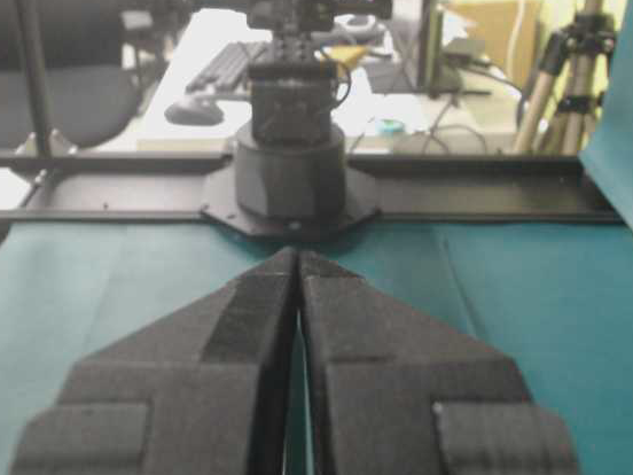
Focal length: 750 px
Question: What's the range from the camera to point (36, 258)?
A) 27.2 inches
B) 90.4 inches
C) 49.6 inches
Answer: A) 27.2 inches

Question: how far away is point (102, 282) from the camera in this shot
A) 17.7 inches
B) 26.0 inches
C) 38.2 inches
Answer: B) 26.0 inches

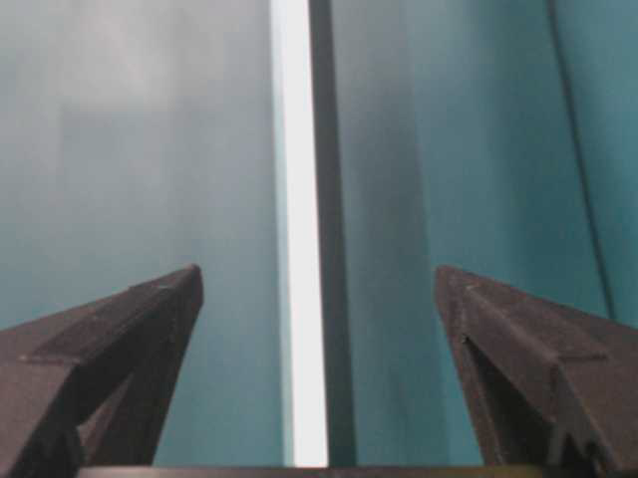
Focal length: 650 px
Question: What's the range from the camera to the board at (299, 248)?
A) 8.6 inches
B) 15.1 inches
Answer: B) 15.1 inches

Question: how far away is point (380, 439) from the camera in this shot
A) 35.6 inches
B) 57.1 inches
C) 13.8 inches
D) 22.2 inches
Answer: C) 13.8 inches

